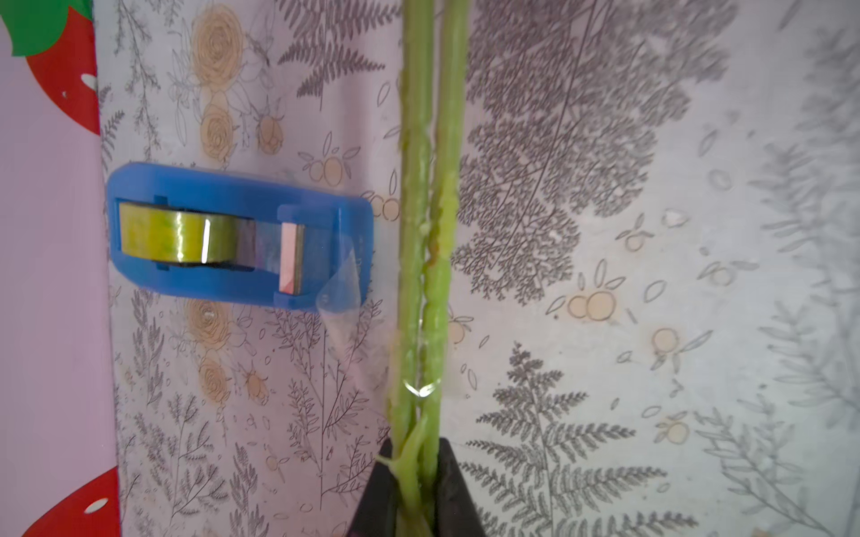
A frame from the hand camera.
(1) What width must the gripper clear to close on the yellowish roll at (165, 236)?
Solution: Around 19 mm.
